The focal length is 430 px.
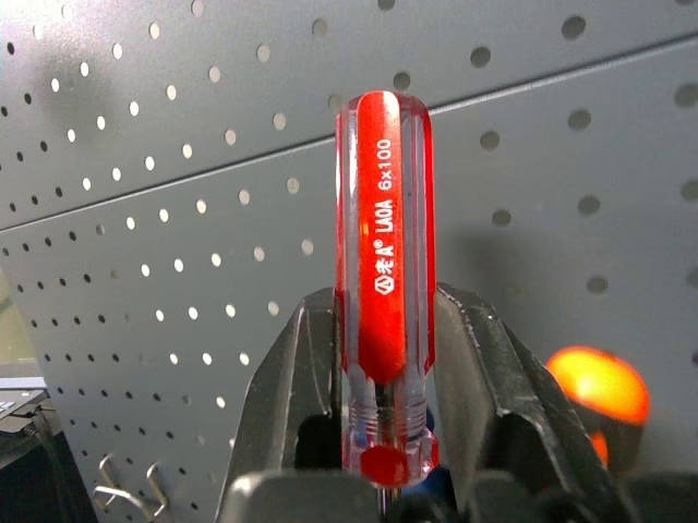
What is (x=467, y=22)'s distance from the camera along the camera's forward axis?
0.126 meters

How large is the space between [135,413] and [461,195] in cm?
23.5

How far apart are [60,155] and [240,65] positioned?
127 millimetres

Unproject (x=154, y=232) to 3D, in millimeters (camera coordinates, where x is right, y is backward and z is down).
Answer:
(-95, -208, -16)

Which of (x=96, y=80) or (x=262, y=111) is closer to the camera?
(x=262, y=111)

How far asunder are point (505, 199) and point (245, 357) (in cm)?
13.8

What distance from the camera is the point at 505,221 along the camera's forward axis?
137 mm

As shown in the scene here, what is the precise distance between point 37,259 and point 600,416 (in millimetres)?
299

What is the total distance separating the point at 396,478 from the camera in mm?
90

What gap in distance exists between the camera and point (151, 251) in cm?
21.3

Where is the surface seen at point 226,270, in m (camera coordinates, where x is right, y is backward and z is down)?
(-0.056, -0.195, 0.003)

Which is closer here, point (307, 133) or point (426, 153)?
point (426, 153)

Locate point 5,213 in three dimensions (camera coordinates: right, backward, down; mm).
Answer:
(-211, -261, -32)

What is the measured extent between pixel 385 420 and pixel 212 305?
0.136m

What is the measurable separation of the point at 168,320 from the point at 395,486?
169 mm

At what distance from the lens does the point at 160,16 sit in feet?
0.566

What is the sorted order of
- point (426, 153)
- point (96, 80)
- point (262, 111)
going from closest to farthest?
point (426, 153) → point (262, 111) → point (96, 80)

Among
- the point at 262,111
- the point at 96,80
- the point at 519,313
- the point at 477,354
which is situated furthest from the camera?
the point at 96,80

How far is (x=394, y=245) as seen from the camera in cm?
9.0

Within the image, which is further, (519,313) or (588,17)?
(519,313)

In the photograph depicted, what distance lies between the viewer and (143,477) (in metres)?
0.275

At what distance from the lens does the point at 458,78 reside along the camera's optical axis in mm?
132

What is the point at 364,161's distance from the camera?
9.3 cm
